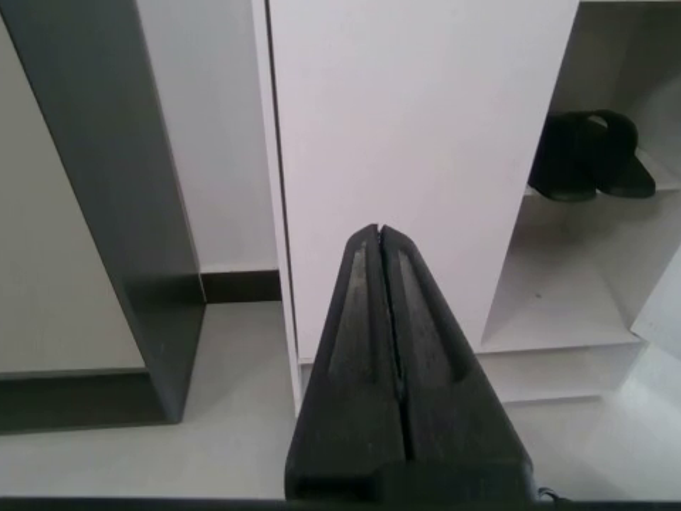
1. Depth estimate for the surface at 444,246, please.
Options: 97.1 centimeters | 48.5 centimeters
48.5 centimeters
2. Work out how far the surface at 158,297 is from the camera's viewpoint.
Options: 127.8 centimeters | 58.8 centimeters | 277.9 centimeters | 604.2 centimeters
58.8 centimeters
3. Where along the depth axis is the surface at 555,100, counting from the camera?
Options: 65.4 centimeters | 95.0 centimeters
65.4 centimeters
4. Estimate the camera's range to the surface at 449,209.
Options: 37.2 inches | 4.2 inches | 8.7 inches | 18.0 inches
18.0 inches
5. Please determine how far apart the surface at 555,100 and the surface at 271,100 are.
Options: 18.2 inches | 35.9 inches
18.2 inches
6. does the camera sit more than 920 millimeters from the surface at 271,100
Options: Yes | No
No
